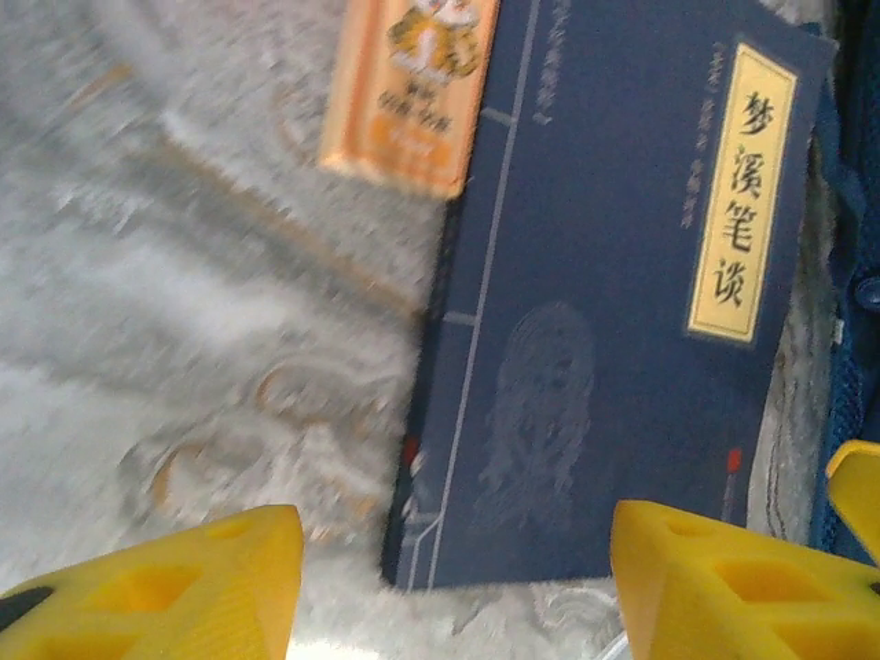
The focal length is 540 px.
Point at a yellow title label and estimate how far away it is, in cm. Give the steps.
Pixel: (729, 288)
Endpoints: (720, 337), (768, 57)
Span in the image = √((768 − 720)² + (337 − 57)²) = 284 px
Actual span ≈ 9.3 cm
Distance from the camera = focal length × actual span ÷ span in the image = 540 × 9.3 ÷ 284 = 17.7 cm
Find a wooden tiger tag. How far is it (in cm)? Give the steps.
Pixel: (414, 55)
Endpoints: (334, 73), (478, 100)
Span in the image = √((478 − 334)² + (100 − 73)²) = 147 px
Actual span ≈ 3.2 cm
Distance from the camera = focal length × actual span ÷ span in the image = 540 × 3.2 ÷ 147 = 11.8 cm
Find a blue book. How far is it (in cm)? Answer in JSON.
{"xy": [615, 267], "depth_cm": 15.5}
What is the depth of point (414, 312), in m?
0.133
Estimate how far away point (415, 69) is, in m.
0.110
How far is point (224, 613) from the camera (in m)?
0.065
